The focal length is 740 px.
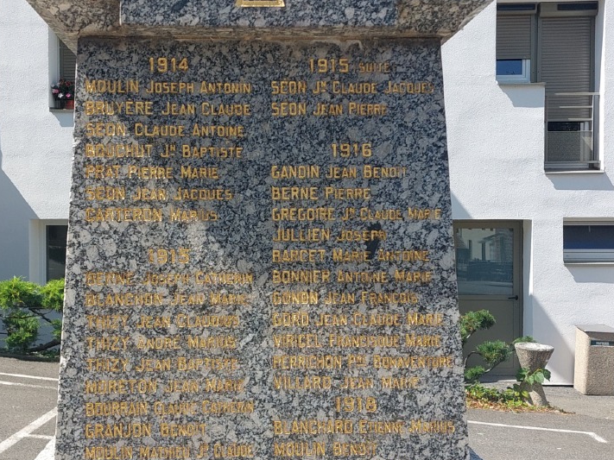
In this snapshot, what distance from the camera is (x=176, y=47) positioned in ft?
11.0

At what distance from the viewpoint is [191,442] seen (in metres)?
3.26

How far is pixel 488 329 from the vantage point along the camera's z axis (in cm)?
1178

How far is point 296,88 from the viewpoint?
3.40 metres

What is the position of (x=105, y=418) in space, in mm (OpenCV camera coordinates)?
(-889, 832, 3224)

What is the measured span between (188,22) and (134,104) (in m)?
0.46

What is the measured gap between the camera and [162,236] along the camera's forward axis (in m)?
3.30

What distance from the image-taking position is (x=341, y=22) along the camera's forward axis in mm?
3188

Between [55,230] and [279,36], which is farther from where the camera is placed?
[55,230]

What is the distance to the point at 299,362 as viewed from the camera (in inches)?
131

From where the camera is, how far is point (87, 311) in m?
3.25

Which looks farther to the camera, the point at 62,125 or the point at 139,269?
the point at 62,125

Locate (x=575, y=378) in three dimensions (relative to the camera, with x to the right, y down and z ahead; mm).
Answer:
(4059, 2250, 11365)

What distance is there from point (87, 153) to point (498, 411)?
25.0ft

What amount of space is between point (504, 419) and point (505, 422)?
0.23m

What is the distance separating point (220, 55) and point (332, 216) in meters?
0.89

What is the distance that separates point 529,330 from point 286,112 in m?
8.92

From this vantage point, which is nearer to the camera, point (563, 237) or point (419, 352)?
point (419, 352)

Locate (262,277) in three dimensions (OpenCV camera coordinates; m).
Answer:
(-0.20, 0.21, 3.34)

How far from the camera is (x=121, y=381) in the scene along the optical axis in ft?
10.7

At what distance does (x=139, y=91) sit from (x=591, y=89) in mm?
10135
